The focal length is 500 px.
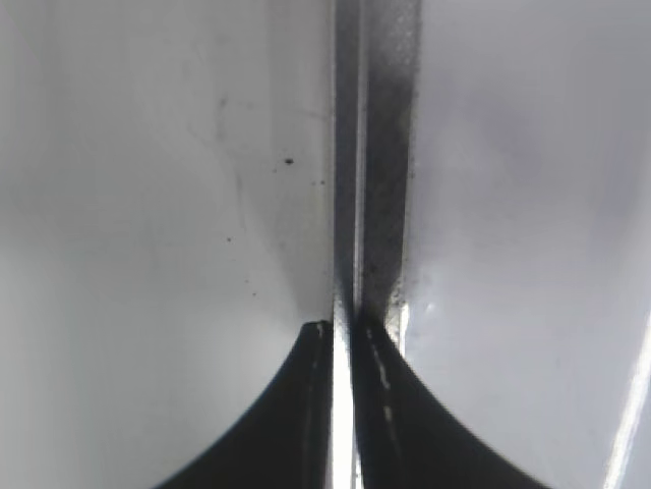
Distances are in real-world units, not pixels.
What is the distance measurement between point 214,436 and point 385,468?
9.1 cm

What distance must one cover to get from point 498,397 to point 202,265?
0.084 m

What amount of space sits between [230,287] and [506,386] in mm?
76

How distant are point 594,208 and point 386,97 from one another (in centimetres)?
5.4

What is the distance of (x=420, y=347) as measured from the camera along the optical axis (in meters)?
0.128

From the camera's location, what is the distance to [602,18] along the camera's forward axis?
9.8 cm

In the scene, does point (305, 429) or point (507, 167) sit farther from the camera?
point (507, 167)

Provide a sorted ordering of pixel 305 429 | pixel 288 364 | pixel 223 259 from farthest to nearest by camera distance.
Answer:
pixel 223 259, pixel 288 364, pixel 305 429

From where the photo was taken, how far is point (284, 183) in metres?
0.113

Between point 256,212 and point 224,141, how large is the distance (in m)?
0.018

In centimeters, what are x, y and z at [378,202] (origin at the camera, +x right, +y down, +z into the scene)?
(1.2, -0.6, 11.3)

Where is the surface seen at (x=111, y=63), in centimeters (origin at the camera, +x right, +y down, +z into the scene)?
(-4.4, -3.4, 10.5)

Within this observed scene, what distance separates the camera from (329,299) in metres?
0.125

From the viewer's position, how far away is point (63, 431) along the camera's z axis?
14.4cm

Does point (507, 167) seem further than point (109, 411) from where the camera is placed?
No

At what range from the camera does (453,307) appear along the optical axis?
123 millimetres

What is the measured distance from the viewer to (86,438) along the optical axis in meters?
0.145

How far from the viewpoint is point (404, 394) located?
0.277 feet

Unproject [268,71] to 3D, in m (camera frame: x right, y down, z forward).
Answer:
(-0.012, -0.032, 0.104)

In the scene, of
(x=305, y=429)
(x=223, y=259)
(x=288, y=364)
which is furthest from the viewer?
(x=223, y=259)

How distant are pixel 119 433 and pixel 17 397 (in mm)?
29

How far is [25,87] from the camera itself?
0.349 feet

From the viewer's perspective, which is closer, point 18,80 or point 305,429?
point 305,429
